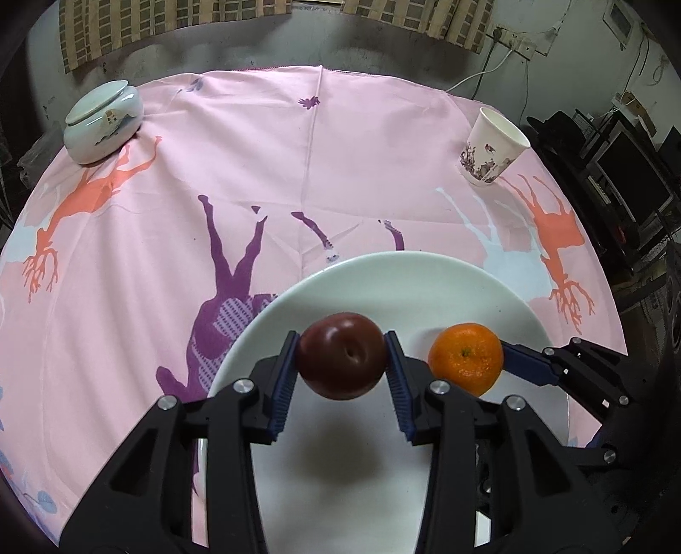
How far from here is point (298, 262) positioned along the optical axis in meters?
0.19

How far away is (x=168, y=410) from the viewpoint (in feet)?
0.19

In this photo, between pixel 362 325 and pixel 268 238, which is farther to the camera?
pixel 268 238

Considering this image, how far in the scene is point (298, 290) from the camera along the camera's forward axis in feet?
0.47

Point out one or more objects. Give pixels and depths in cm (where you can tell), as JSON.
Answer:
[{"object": "lidded jar", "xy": [102, 124]}, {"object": "dark red tomato", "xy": [341, 356], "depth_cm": 9.7}]

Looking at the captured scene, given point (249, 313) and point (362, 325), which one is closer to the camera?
point (362, 325)

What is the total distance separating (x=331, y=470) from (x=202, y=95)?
1.550 ft

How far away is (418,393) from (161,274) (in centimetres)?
19.0

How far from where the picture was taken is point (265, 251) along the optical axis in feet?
0.61

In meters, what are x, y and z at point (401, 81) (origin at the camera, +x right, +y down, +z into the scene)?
(0.114, -0.357, 0.391)

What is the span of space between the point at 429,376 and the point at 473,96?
1.11 meters

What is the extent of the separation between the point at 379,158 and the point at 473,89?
88.4 cm

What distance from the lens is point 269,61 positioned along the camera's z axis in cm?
66.6

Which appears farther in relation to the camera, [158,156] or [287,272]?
[158,156]

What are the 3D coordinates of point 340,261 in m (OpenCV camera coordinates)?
(0.000, -0.007, 0.195)

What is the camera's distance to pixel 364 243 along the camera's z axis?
8.18 inches

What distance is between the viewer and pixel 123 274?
0.501ft

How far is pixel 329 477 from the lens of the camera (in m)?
0.12
